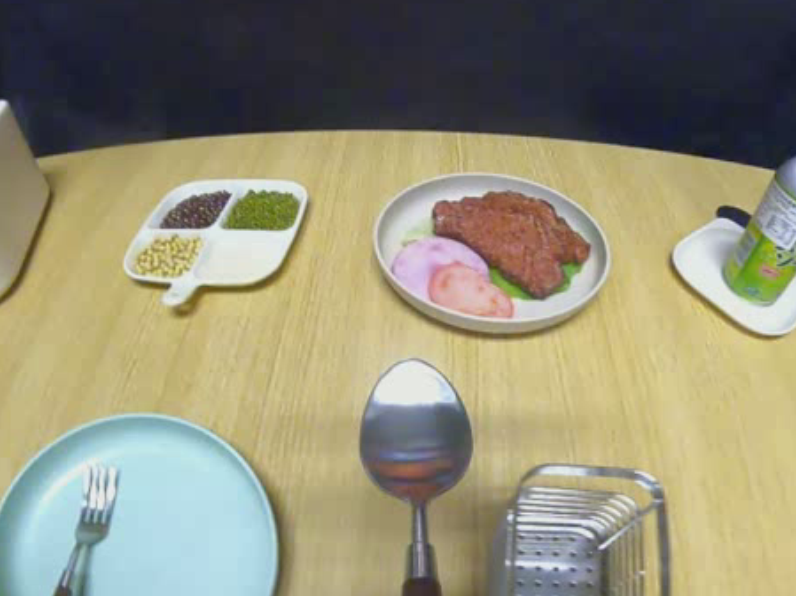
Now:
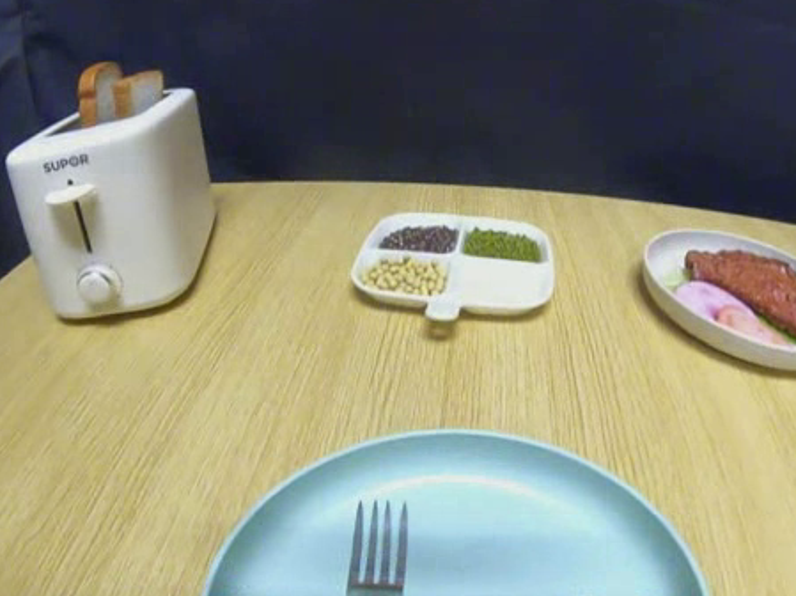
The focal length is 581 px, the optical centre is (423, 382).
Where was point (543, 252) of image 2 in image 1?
[294, 216]
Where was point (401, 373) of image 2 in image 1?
[145, 350]
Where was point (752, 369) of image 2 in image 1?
[457, 333]
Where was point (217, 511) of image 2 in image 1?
[15, 474]
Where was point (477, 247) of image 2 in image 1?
[238, 216]
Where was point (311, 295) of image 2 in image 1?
[100, 277]
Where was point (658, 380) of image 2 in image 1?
[352, 348]
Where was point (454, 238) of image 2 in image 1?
[223, 208]
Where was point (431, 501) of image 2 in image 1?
[132, 465]
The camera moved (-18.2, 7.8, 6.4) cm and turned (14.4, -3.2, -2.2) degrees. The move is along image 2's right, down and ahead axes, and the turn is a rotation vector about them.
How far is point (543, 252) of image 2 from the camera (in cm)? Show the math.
Same point in image 1: (294, 216)
Lens distortion: too large to triangulate
Depth by eye ≈ 47.2 cm
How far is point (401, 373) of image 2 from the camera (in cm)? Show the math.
Same point in image 1: (145, 350)
Lens distortion: too large to triangulate
Depth by eye ≈ 36.3 cm
